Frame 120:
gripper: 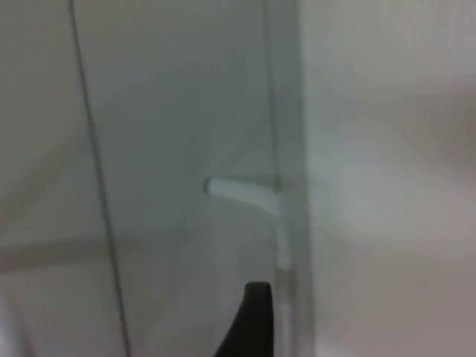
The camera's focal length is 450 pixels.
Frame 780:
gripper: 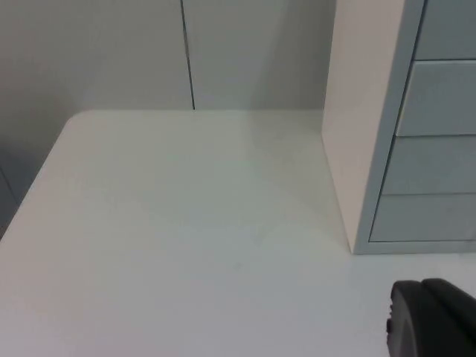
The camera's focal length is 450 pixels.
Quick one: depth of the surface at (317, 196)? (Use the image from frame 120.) 0.188 meters
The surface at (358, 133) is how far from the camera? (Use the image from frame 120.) 0.171 meters
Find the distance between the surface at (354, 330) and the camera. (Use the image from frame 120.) 0.190 meters
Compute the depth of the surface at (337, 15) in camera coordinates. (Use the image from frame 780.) 0.590 meters
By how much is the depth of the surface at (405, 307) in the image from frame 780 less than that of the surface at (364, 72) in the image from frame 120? 0.061 meters
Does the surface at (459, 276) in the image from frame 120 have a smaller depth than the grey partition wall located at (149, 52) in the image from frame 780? yes
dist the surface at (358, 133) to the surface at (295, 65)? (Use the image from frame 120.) 0.037 meters
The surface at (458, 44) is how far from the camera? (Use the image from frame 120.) 0.142 meters
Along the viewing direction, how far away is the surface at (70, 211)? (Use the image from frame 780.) 0.609 meters
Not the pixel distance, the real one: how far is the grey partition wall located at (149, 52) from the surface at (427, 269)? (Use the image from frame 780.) 0.515 meters
